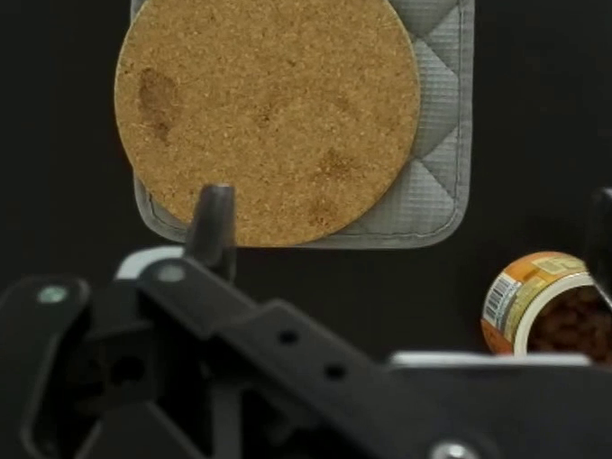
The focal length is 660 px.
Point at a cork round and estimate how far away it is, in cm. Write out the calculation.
Location: (269, 85)
Opposite edges: (127, 34), (408, 153)
Size in pixels = sqrt((408 - 127)^2 + (153 - 34)^2) = 305 px
Actual size: about 18.0 cm
Depth = focal length * actual size / size in pixels = 660 * 18.0 / 305 = 39.0 cm
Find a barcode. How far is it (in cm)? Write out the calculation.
Location: (502, 292)
Opposite edges: (490, 321), (509, 277)
Size in pixels = sqrt((509 - 490)^2 + (321 - 277)^2) = 48 px
Actual size: about 2.8 cm
Depth = focal length * actual size / size in pixels = 660 * 2.8 / 48 = 38.5 cm
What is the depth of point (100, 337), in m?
0.11
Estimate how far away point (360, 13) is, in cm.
38.7
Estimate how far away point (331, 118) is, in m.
0.39
